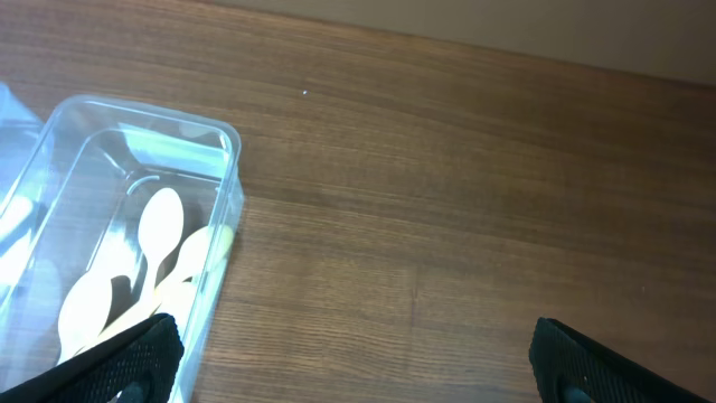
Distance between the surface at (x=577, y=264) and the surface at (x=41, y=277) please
About 0.504 meters.
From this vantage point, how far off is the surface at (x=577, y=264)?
About 0.375 meters.
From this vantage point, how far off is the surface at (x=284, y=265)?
About 0.336 meters.
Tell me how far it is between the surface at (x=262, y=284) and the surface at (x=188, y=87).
About 0.227 meters.
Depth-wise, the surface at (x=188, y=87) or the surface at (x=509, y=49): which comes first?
The surface at (x=188, y=87).
